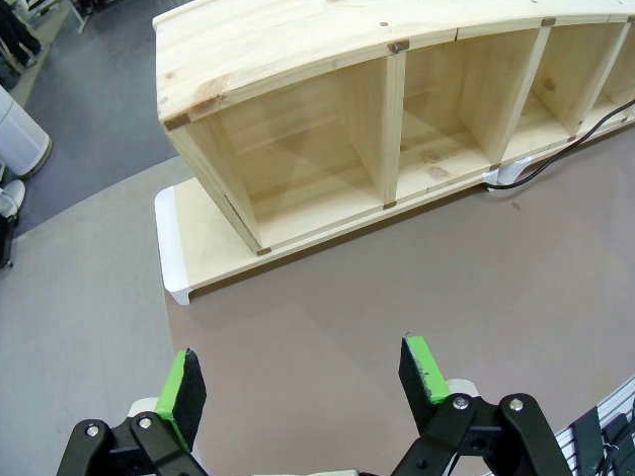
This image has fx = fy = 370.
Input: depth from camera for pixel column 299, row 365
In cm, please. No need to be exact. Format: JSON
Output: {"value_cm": 50}
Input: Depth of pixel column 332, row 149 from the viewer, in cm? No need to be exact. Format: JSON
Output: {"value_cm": 57}
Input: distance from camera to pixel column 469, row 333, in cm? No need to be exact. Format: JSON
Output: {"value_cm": 48}
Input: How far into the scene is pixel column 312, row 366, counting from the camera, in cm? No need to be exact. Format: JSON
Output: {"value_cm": 50}
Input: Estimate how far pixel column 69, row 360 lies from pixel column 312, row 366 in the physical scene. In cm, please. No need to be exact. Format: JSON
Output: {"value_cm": 96}
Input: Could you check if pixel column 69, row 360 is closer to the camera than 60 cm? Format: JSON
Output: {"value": false}
